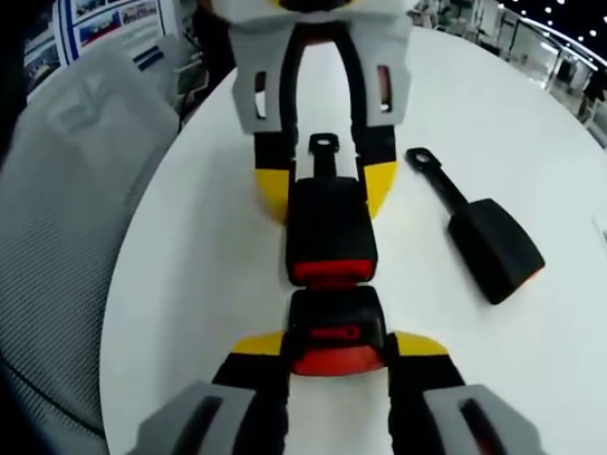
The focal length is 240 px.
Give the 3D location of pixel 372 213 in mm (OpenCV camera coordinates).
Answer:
(44, -9, 148)

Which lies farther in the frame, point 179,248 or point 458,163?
point 458,163

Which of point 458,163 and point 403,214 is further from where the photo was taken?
point 458,163

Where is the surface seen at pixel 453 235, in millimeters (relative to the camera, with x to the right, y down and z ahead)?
(108, 6, 147)

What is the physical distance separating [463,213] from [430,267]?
0.149ft

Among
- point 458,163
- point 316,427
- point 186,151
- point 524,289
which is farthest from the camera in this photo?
point 186,151

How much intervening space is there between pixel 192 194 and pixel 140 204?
0.07 metres

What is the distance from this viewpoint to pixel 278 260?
15.4 centimetres

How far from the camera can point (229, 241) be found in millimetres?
166

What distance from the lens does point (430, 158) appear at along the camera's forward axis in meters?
0.19

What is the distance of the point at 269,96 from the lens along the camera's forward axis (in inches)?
4.26

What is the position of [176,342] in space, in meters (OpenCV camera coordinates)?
(-0.086, 0.075, 0.127)

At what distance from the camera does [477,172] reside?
18.5 centimetres

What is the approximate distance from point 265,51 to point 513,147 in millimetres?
322

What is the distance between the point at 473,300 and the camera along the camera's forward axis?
0.12m

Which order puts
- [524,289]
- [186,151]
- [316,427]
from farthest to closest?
[186,151] → [524,289] → [316,427]

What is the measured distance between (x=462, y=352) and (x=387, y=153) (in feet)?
0.43

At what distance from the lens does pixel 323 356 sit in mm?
99

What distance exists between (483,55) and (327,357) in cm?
125.7

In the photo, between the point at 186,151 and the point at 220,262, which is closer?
the point at 220,262

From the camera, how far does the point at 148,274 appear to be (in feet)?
0.51

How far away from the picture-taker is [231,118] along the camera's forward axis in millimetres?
266

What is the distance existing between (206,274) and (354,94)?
0.479 ft
